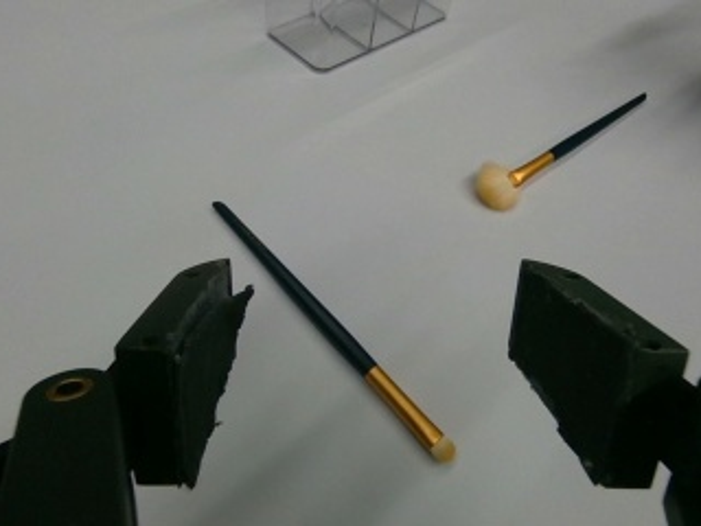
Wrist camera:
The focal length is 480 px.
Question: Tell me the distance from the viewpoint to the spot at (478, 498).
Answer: ~6.7in.

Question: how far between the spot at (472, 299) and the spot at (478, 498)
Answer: ~3.3in.

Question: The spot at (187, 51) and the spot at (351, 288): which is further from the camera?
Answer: The spot at (187, 51).

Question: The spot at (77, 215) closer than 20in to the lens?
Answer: Yes.

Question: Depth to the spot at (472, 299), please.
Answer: ~8.6in.

